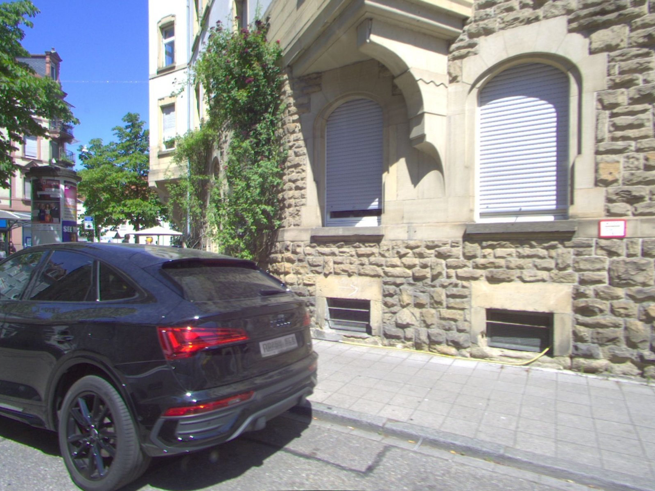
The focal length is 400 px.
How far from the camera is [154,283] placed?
2609 millimetres

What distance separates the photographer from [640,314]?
4.60 metres

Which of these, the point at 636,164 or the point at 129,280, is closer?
the point at 129,280

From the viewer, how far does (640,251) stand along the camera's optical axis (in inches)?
182

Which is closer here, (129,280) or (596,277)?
(129,280)

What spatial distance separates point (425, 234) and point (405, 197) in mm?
640

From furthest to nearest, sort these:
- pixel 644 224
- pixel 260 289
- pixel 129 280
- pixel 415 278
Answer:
pixel 415 278, pixel 644 224, pixel 260 289, pixel 129 280

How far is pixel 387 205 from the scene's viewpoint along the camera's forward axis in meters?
6.15

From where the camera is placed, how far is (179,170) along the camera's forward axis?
17363 millimetres

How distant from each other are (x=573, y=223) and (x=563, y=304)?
3.12ft

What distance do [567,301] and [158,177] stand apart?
17.2 m

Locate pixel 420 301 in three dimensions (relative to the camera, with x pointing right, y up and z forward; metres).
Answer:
(1.33, -0.78, 5.80)

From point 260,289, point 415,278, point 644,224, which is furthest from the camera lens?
point 415,278

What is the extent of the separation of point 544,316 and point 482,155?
224 cm

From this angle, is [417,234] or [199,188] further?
[199,188]

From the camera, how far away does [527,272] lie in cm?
517

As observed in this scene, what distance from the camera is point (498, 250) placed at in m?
5.33

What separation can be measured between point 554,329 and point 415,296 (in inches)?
70.3

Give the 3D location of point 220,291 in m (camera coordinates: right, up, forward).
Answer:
(-0.76, -0.32, 2.83)

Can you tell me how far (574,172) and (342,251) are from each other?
129 inches

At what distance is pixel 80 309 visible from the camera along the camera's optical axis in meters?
2.91

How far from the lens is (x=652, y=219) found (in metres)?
4.58

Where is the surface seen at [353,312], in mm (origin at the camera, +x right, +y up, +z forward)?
(413, -1056, 6543)
